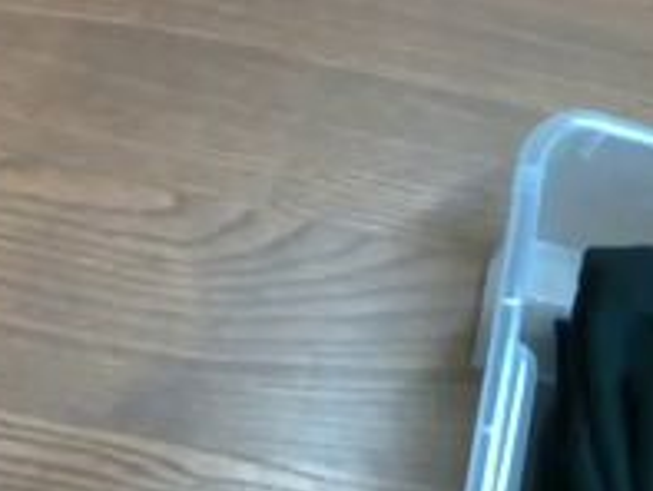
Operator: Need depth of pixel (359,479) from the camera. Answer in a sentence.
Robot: That's 526 millimeters.
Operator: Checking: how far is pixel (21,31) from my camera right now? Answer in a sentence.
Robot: Pixel (21,31) sits about 578 millimeters away.
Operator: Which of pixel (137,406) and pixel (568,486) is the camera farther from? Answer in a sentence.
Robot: It would be pixel (137,406).
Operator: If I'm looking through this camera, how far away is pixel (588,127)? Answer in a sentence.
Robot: It's about 434 millimeters away.
